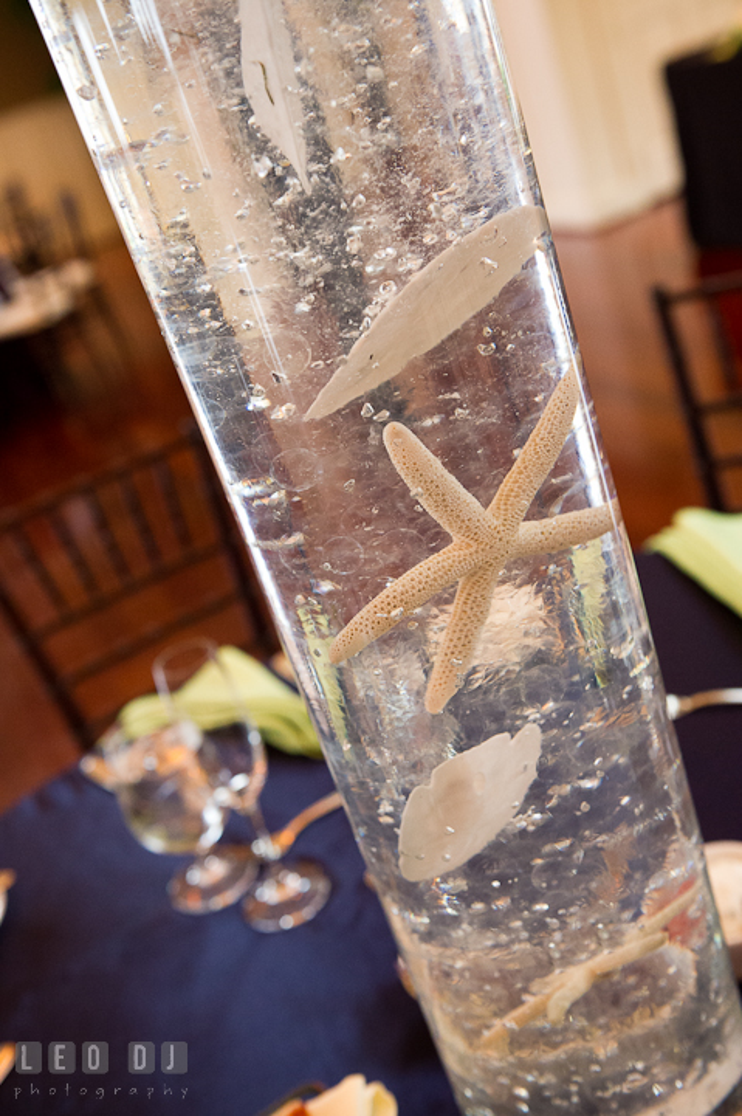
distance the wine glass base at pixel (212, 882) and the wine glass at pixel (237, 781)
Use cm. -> 7.3 cm
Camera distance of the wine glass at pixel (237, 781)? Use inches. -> 38.7 in
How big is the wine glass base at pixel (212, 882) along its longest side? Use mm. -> 60 mm
